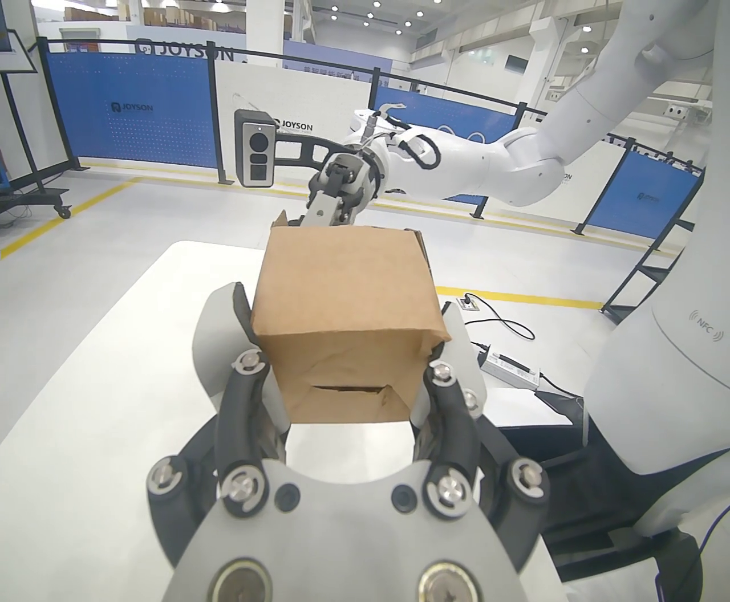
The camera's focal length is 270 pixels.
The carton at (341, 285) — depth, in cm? 11.2 centimeters
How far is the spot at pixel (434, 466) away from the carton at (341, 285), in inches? 2.8 inches
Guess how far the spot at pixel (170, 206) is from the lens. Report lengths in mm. 2178 millimeters
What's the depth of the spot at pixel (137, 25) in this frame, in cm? 289.4 centimeters
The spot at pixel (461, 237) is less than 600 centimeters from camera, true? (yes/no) yes
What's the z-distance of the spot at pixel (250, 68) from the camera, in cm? 221.2 centimeters
